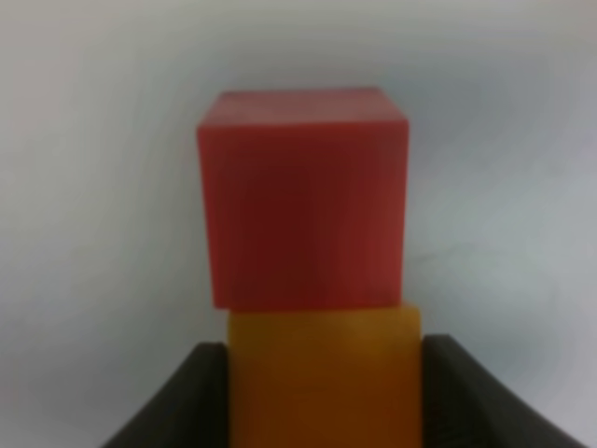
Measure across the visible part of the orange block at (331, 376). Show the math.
Real span ~ 4.0 cm
Edges: (230, 378), (420, 376)
Apparent span = sqrt((420 - 230)**2 + (378 - 376)**2) = 190 px
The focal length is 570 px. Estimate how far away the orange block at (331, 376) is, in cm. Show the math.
Depth = focal length * real span / apparent span = 570 * 4.0 / 190 = 12.0 cm
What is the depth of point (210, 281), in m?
0.164
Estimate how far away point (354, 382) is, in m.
0.119
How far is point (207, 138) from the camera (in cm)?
10.6
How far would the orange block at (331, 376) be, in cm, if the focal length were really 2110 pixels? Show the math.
Depth = focal length * real span / apparent span = 2110 * 4.0 / 190 = 44.4 cm
